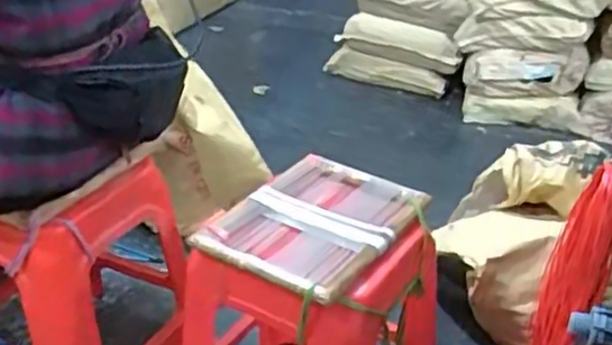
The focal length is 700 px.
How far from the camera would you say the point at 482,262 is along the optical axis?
4.370 feet

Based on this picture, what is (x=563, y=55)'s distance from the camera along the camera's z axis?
2324 millimetres

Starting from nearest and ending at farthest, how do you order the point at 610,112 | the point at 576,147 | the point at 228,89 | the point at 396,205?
the point at 396,205, the point at 576,147, the point at 610,112, the point at 228,89

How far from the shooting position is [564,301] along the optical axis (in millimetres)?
1271

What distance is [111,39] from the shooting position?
1009 millimetres

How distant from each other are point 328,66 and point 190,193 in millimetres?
1168

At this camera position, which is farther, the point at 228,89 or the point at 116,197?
the point at 228,89

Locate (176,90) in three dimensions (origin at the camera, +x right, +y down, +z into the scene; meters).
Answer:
(-0.189, -0.119, 1.071)

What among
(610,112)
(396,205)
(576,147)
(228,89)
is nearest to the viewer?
(396,205)

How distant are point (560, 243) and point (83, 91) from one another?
2.792ft

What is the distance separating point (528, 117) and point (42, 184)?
6.104 feet

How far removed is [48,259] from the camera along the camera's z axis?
104.9 centimetres

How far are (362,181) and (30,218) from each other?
494mm

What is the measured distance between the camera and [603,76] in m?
2.36

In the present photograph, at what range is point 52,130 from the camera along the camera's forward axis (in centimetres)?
98.2

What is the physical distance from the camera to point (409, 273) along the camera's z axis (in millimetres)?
1017

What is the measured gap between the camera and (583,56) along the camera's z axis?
2.31m

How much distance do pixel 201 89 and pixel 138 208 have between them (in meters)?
0.67

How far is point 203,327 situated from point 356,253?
268mm

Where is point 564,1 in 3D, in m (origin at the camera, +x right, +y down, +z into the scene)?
(0.866, -0.567, 2.336)

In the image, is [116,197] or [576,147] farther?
[576,147]

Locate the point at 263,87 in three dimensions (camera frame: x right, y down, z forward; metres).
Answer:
(-0.152, -0.309, 2.639)
